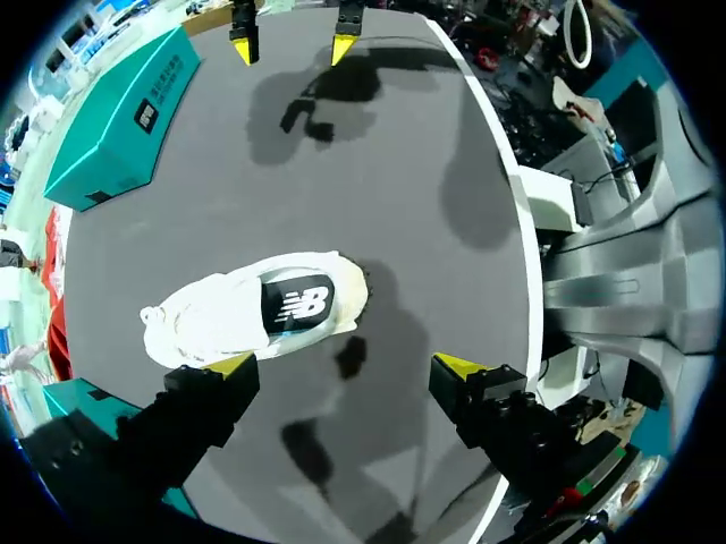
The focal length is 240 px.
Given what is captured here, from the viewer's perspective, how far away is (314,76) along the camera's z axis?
1.058 ft

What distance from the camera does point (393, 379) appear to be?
0.908 feet

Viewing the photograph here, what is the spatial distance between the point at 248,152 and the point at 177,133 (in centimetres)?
18.5

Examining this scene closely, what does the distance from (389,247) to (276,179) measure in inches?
6.92

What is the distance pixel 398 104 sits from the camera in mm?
325

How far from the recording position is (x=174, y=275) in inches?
10.58

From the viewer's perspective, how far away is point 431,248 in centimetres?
29.9

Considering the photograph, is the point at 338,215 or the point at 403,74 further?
the point at 403,74

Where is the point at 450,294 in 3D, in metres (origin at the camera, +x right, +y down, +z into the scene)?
(0.125, 0.030, 0.295)

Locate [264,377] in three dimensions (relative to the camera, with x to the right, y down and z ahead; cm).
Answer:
(-11.2, 13.4, 26.5)

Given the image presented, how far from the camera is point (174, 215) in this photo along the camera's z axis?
0.278 meters

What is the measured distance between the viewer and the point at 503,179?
325mm

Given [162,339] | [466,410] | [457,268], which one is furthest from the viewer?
[457,268]

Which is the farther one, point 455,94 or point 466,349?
point 455,94

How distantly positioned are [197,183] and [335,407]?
369mm

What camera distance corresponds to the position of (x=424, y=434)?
270 mm

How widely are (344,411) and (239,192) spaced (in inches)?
12.64

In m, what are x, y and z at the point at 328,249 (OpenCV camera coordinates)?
(-0.032, -0.026, 0.289)

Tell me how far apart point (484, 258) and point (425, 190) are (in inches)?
5.00

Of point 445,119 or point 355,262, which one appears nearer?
point 355,262

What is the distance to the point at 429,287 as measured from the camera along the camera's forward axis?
0.293 metres

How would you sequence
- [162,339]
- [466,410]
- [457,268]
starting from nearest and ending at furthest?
[466,410]
[162,339]
[457,268]

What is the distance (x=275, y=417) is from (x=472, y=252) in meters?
0.347
